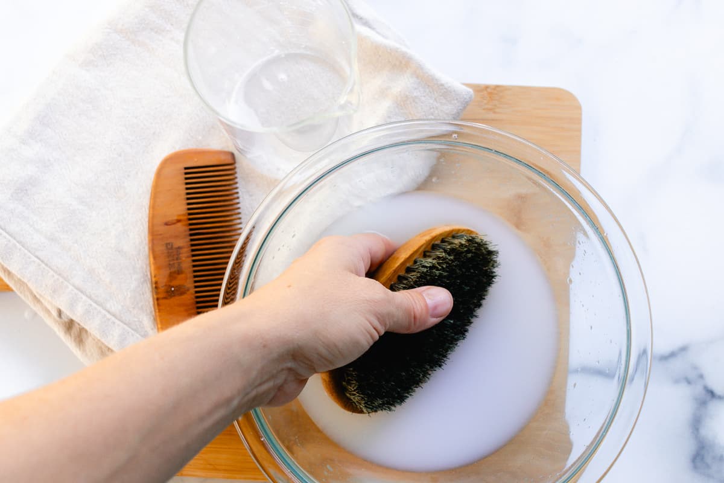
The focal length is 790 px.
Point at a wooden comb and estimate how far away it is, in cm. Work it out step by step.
Pixel: (192, 232)
Edges: (177, 323), (203, 149)
Span in pixels = √((203 − 177)² + (323 − 149)²) = 176 px
Physical span ≈ 10.0 cm
Depth = focal length × physical span / span in pixels = 790 × 10.0 / 176 = 44.9 cm
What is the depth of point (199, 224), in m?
0.448
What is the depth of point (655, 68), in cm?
50.9
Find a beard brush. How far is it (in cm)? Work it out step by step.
Pixel: (427, 345)
Edges: (356, 412), (475, 232)
Span in pixels = √((475 − 356)² + (412 − 232)²) = 216 px
Physical span ≈ 11.0 cm
Depth = focal length × physical span / span in pixels = 790 × 11.0 / 216 = 40.2 cm
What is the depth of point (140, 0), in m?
0.475
